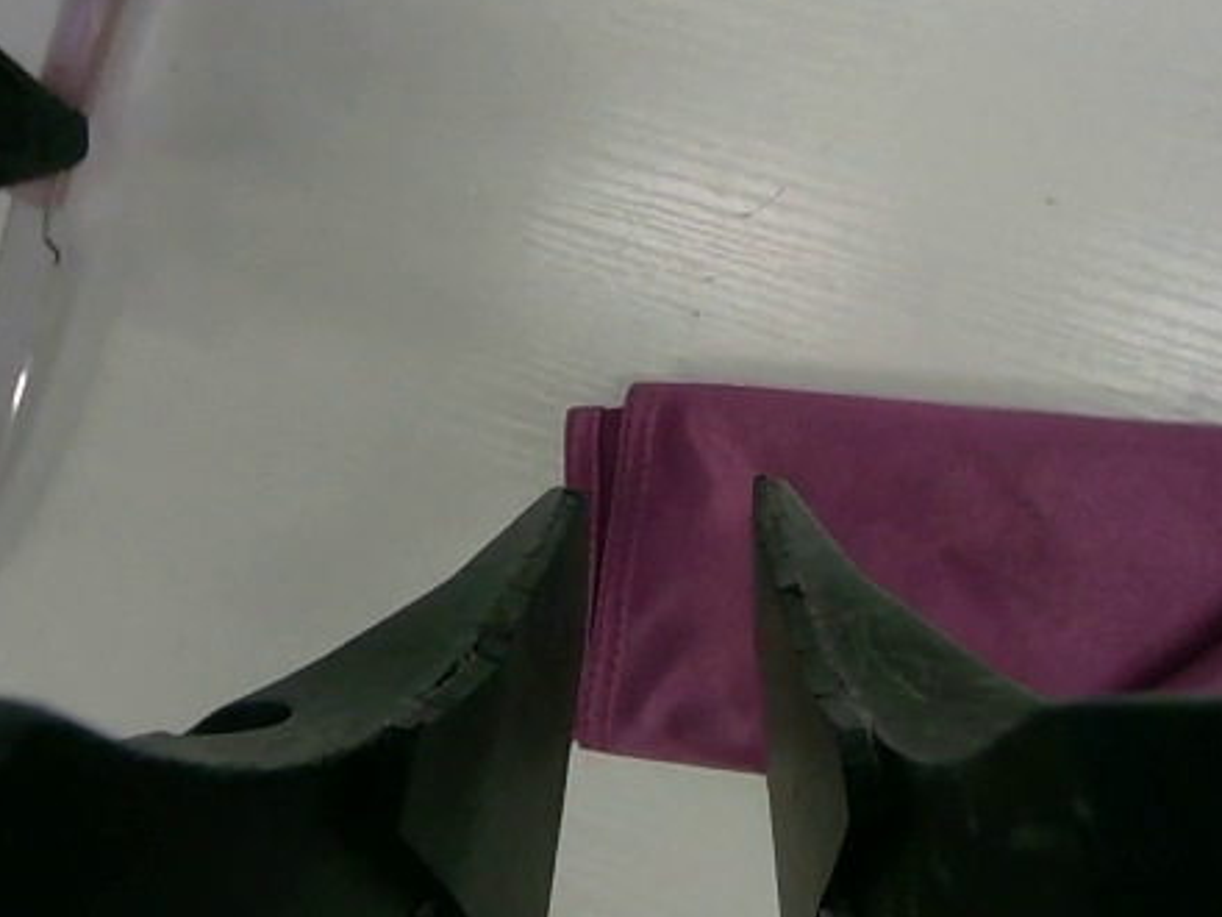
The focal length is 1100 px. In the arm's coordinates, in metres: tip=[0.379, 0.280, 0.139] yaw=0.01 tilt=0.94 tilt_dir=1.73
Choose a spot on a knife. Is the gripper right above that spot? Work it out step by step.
Knife: at (12, 340)
Where the gripper would land: (778, 477)
Gap right in the picture ≈ -0.208 m
Gap up in the picture ≈ 0.037 m
Picture right, in the arm's axes = (cos(yaw), sin(yaw)) = (cos(0.01), sin(0.01)) = (1.000, 0.010)
Picture up, in the arm's axes = (-sin(yaw), cos(yaw)) = (-0.010, 1.000)
Move = gap right · picture right + gap up · picture up = -0.208 · (1.000, 0.010) + 0.037 · (-0.010, 1.000) = (-0.208, 0.035) m
Goal = tip + move = (0.379, 0.280) + (-0.208, 0.035) = (0.171, 0.315) m
Distance to move = √((-0.208)² + 0.035²) = 0.211 m
Lined up (within 0.02 m)? 0.211 ≥ 0.02, so no
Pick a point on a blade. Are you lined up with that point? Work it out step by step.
Blade: at (23, 279)
Where the gripper would land: (778, 477)
Gap right in the picture ≈ -0.203 m
Gap up in the picture ≈ 0.053 m
Picture right, in the arm's axes = (cos(yaw), sin(yaw)) = (cos(0.01), sin(0.01)) = (1.000, 0.010)
Picture up, in the arm's axes = (-sin(yaw), cos(yaw)) = (-0.010, 1.000)
Move = gap right · picture right + gap up · picture up = -0.203 · (1.000, 0.010) + 0.053 · (-0.010, 1.000) = (-0.204, 0.051) m
Goal = tip + move = (0.379, 0.280) + (-0.204, 0.051) = (0.175, 0.331) m
Distance to move = √((-0.204)² + 0.051²) = 0.210 m
Lined up (within 0.02 m)? 0.210 ≥ 0.02, so no
